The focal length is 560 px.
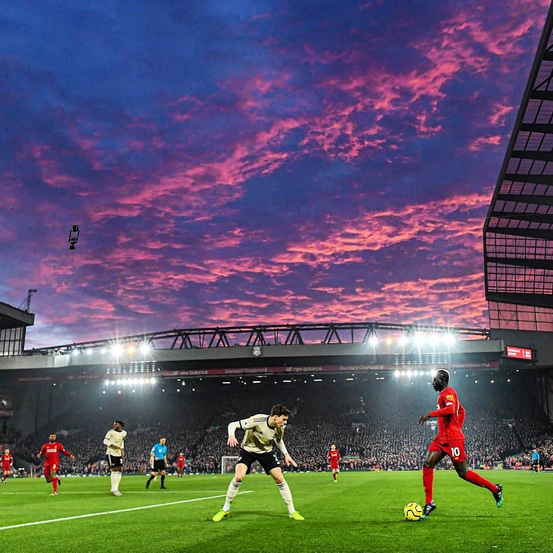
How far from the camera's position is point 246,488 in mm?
20948

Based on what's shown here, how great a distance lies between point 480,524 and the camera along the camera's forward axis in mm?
8686

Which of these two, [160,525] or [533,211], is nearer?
[160,525]

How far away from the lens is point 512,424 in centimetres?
5626

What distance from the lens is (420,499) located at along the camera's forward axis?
46.2ft

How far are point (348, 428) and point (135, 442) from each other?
23.1m

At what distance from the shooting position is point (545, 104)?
38117 mm

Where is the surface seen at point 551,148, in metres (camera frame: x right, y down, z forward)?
(21.22, -9.91, 43.08)

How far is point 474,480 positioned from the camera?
9364 mm

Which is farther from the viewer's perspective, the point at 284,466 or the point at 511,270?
the point at 511,270

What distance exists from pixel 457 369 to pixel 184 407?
108ft

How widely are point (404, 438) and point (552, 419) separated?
15668mm

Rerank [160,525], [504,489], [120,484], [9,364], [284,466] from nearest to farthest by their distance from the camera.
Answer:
[160,525] → [504,489] → [120,484] → [284,466] → [9,364]

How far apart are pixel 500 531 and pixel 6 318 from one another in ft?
234

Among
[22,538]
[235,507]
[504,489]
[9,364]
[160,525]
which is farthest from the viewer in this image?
[9,364]

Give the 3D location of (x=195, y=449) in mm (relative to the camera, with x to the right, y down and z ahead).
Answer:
(-8503, 18241, 59052)

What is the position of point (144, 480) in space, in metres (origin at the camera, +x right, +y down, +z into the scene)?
(-7.62, 11.76, 32.34)

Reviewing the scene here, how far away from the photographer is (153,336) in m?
61.2

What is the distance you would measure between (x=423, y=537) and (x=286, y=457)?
334 cm

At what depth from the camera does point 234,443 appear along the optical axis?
31.6ft

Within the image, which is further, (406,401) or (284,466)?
(406,401)

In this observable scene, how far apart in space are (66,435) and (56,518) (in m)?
59.8

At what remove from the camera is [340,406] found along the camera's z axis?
6514 centimetres
